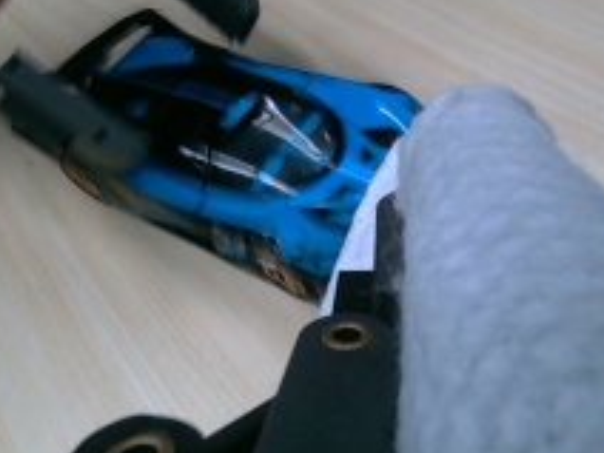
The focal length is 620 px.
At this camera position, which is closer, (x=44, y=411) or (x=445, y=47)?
(x=44, y=411)

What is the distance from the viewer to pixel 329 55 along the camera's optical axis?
0.243 meters

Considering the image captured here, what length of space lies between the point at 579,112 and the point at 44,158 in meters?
0.203

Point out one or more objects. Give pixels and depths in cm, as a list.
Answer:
- folded wipe (554,331): 6.5 cm
- car (240,155): 18.8 cm

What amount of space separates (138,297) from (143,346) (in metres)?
0.018

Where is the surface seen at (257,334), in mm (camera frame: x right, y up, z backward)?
(-12, -30, -180)

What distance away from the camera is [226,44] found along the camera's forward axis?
0.890 ft

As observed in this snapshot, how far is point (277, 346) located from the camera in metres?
0.176

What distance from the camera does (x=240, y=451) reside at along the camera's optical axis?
0.225ft

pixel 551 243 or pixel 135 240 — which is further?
pixel 135 240

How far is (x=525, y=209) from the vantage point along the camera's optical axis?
8.1 cm

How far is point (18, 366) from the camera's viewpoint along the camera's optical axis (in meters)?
0.201

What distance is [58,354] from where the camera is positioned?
199mm

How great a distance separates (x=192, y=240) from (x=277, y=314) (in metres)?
0.041

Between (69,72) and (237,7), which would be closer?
(237,7)

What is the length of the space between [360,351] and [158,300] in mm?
136

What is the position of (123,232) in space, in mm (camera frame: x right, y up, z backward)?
(-59, -2, -221)

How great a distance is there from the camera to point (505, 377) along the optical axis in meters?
0.061
